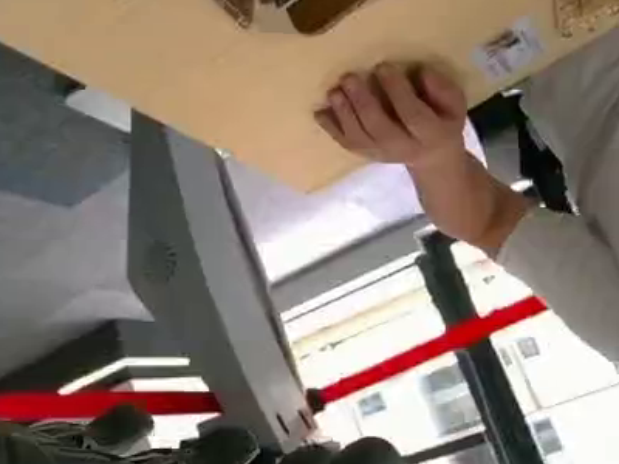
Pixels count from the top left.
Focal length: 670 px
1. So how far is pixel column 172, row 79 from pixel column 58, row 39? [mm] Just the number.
98
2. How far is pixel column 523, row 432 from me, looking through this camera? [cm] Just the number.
344.3
